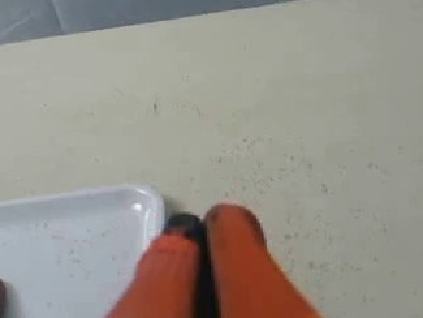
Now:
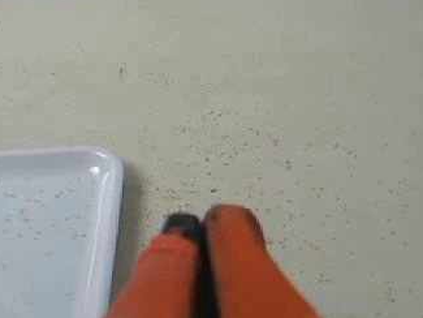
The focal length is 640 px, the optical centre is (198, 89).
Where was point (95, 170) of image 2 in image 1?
[137, 207]
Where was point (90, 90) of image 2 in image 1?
[127, 128]
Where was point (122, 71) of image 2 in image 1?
[156, 106]
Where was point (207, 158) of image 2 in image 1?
[244, 187]
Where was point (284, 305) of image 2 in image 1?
on the gripper
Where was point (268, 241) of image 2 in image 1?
[309, 267]
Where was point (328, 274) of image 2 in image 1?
[370, 295]
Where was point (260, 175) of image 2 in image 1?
[297, 200]
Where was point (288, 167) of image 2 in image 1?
[323, 190]
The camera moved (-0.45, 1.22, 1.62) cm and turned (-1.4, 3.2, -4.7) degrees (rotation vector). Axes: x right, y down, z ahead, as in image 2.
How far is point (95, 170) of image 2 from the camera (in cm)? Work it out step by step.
In image 1: (137, 207)
Lens distortion: small
Without the rotation = (137, 207) rotated by (1.4, -3.2, 4.7) degrees = (92, 185)
Shift in y = 185 - 170 = 15 px
Pixels from centre = 185 - 89 = 96 px
Depth = (focal length * move down - pixels from centre * move ahead) / shift = (640 * 1.22 - 96 * 1.62) / 15 = (780.8 - 155.52) / 15 = 625.28 / 15 = 41.7 cm
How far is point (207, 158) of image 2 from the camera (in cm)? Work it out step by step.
In image 1: (244, 187)
Lens distortion: small
Without the rotation = (244, 187) rotated by (1.4, -3.2, 4.7) degrees = (201, 173)
Shift in y = 173 - 158 = 15 px
Pixels from centre = 173 - 89 = 84 px
Depth = (focal length * move down - pixels from centre * move ahead) / shift = (640 * 1.22 - 84 * 1.62) / 15 = (780.8 - 136.08) / 15 = 644.72 / 15 = 43.0 cm
